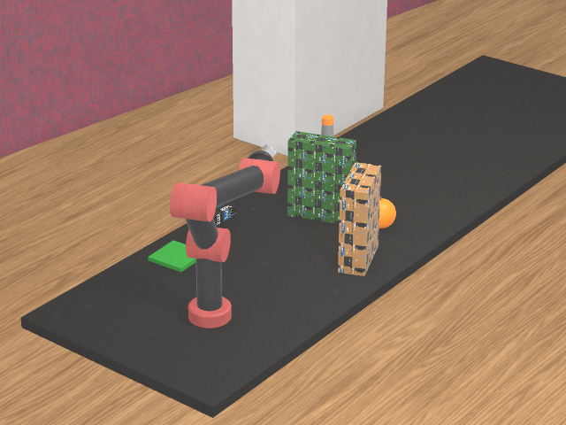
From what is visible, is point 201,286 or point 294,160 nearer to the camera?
point 201,286

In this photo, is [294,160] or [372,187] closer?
[372,187]

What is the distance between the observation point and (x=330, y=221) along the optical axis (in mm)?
3674

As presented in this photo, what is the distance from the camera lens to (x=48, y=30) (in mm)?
5783

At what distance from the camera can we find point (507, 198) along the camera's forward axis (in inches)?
150.21

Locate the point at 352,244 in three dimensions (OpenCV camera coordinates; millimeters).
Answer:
(161, 75, 3414)

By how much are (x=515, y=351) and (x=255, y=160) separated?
1642 millimetres

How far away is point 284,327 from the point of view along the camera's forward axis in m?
3.247

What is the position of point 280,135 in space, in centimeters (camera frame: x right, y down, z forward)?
(-0.9, -30.2, 583.1)

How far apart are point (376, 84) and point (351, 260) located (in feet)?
9.255

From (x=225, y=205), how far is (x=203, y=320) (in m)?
0.533

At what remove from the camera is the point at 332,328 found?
328.1 cm

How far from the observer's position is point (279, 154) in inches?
231.01

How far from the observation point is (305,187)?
3.654 meters

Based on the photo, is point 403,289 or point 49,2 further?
point 49,2

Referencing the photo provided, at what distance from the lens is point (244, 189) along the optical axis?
125.14 inches

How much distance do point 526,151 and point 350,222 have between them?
85.5cm

